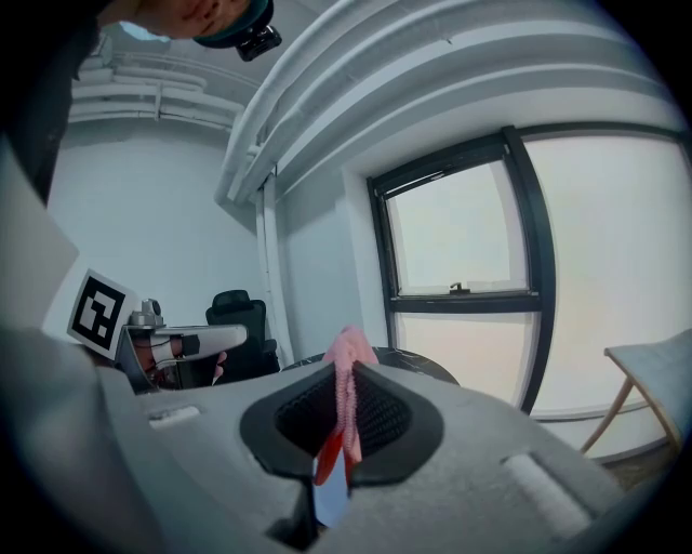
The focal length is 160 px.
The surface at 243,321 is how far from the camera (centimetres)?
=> 117.0 centimetres
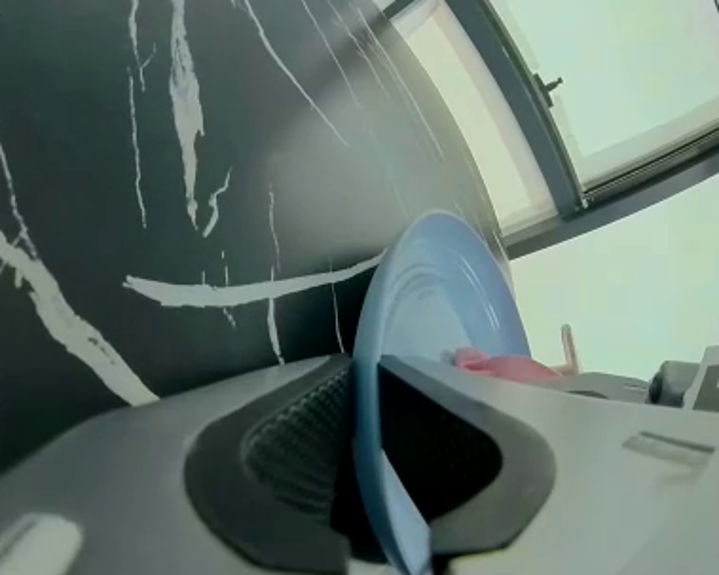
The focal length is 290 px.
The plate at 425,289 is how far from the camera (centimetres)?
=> 17.5 centimetres
